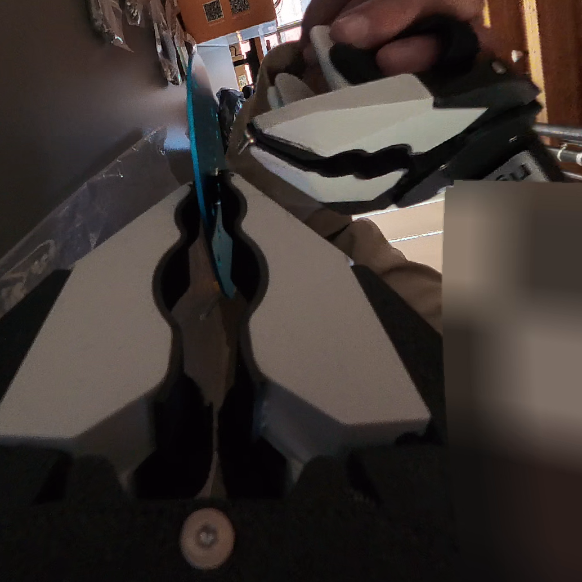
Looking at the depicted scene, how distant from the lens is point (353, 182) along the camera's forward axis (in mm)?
183

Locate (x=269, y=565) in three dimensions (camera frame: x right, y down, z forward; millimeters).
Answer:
(-3, 28, 53)

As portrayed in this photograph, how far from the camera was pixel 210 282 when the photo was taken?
1.083 feet

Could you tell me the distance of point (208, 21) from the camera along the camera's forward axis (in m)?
0.379

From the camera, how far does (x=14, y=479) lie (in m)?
0.058

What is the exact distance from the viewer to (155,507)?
0.181ft

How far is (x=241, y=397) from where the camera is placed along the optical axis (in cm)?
31.6

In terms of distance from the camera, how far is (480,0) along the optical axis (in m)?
0.182

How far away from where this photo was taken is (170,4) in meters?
0.324

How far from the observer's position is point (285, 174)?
0.515 feet
